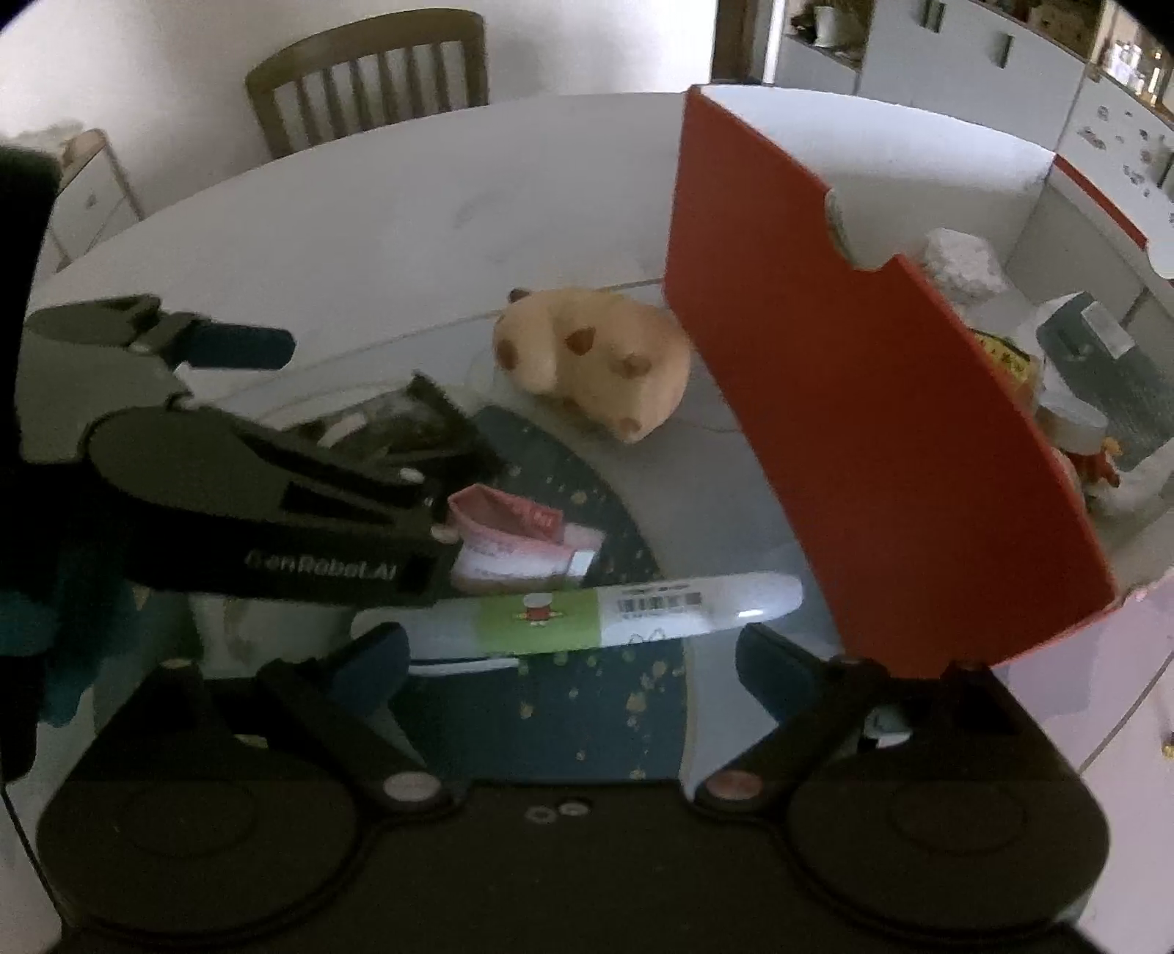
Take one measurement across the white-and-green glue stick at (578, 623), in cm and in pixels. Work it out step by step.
Actual span: about 1.8 cm
Endpoints: (576, 590), (581, 650)
Span in the image = sqrt((581 - 576)^2 + (650 - 590)^2) = 60 px
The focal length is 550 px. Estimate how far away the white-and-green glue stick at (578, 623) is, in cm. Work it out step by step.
Depth = focal length * actual span / span in the image = 550 * 1.8 / 60 = 16.5 cm
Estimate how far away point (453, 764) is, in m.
0.152
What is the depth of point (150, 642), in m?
0.168
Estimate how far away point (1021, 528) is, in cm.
8.4
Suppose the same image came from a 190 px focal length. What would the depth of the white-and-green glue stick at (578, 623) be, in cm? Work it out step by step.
Depth = focal length * actual span / span in the image = 190 * 1.8 / 60 = 5.7 cm
